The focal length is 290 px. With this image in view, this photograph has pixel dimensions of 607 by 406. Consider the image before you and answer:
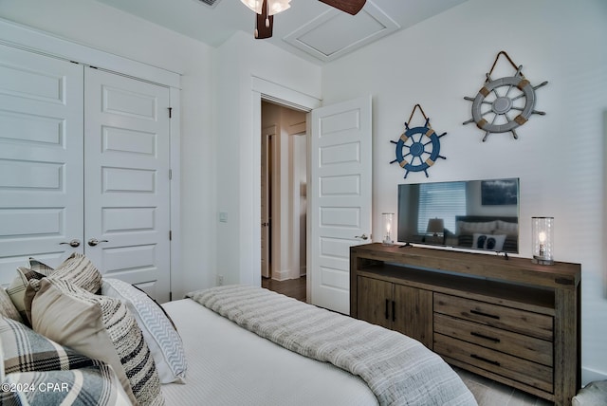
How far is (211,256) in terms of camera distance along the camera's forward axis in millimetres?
3293

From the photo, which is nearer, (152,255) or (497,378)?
(497,378)

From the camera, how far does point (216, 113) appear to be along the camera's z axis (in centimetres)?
327

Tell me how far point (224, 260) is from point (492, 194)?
2.55m

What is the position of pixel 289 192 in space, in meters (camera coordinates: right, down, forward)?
(-0.23, -0.18, 4.86)

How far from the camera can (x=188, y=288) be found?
10.3 feet

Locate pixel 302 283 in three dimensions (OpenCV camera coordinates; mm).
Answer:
(-22, 1252, 4586)

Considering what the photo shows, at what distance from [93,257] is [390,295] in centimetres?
256

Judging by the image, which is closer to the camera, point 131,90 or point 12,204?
point 12,204

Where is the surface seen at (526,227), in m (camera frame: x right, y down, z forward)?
(1.73, 0.19, 2.27)

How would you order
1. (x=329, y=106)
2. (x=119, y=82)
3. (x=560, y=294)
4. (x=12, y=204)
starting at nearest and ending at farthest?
(x=560, y=294), (x=12, y=204), (x=119, y=82), (x=329, y=106)

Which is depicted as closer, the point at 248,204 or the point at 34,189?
the point at 34,189

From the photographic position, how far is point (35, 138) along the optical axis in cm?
226

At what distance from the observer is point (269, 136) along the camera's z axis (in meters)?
4.98

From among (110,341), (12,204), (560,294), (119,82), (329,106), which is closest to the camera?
(110,341)

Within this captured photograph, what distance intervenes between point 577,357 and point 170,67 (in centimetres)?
395

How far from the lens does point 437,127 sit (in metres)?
2.79

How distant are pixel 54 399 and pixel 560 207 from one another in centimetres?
283

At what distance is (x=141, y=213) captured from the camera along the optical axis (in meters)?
2.81

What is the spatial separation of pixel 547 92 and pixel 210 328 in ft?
9.24

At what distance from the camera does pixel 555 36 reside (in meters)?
2.18

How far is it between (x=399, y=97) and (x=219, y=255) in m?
2.56

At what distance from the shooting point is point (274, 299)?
1.73 meters
